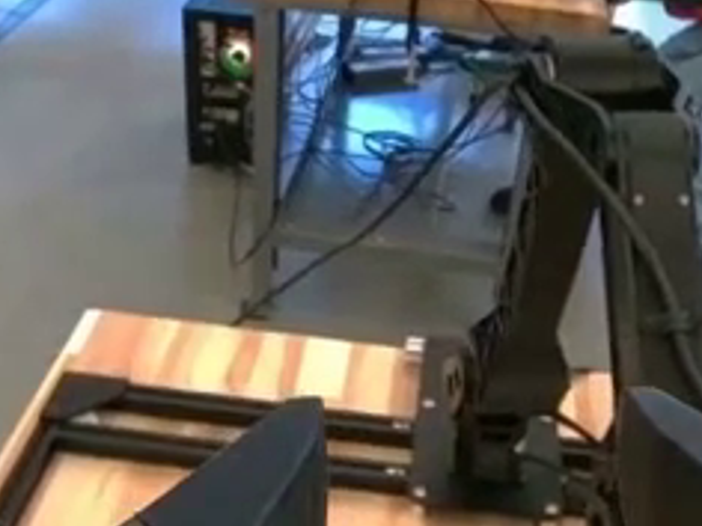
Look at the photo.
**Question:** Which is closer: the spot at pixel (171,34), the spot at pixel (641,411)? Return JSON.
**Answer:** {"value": "spot at pixel (641,411)"}

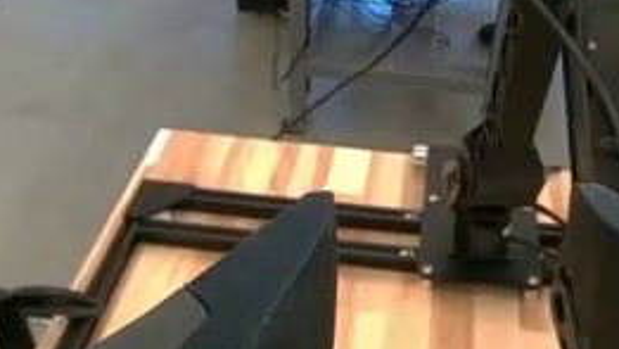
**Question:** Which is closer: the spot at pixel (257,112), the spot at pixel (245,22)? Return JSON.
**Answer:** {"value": "spot at pixel (257,112)"}

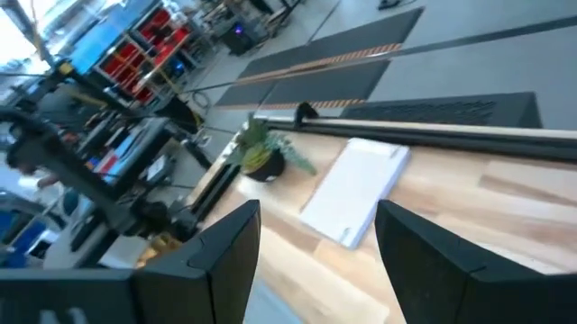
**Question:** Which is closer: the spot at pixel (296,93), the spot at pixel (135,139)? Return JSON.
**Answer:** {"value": "spot at pixel (135,139)"}

